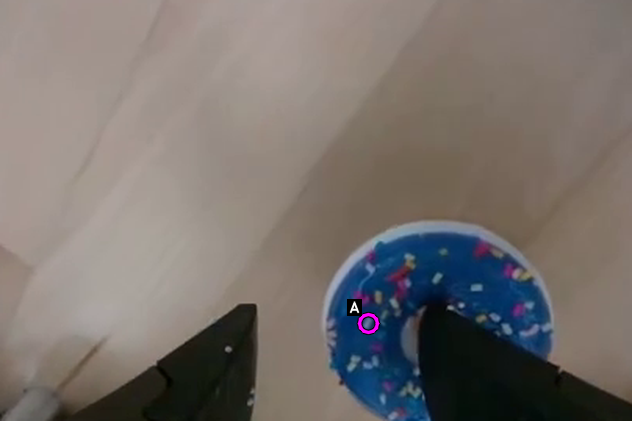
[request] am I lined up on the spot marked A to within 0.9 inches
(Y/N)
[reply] Y
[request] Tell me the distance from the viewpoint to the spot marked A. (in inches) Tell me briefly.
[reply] Depth: 4.3 inches.
